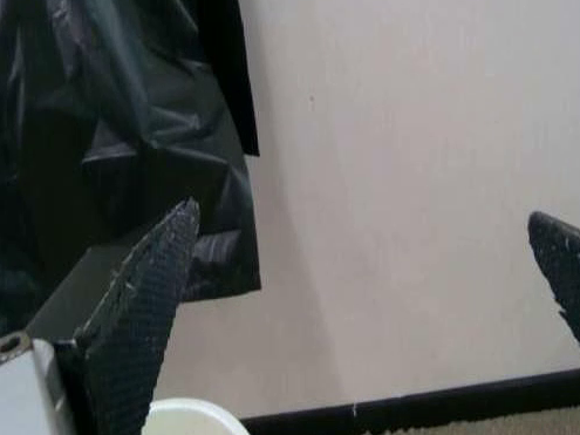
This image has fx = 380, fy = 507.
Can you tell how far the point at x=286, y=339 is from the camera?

About 0.620m

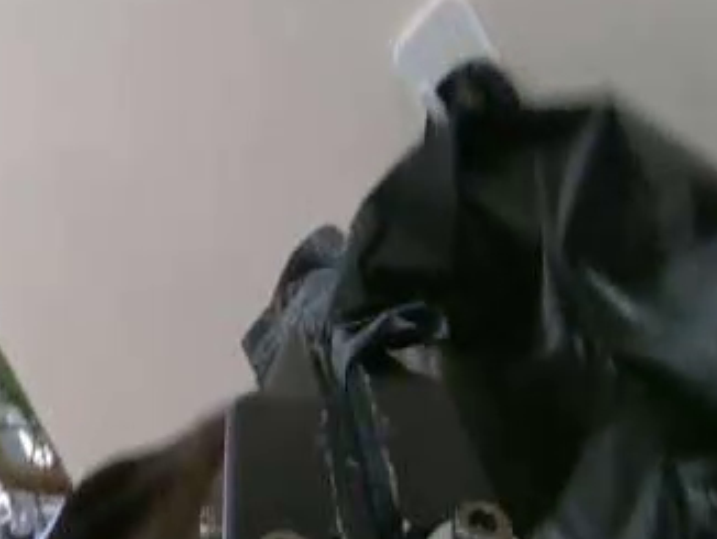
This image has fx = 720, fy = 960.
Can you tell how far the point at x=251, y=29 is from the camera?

About 0.477m

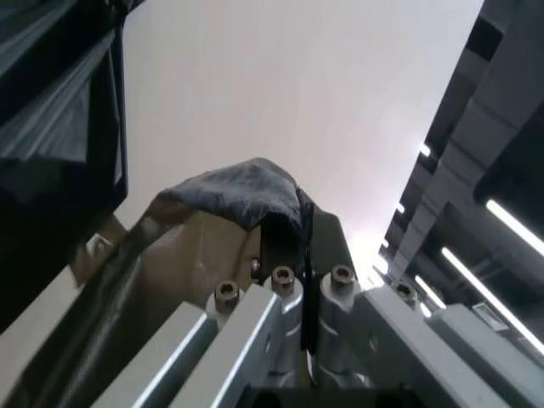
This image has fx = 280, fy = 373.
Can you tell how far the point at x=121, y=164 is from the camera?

About 0.348m

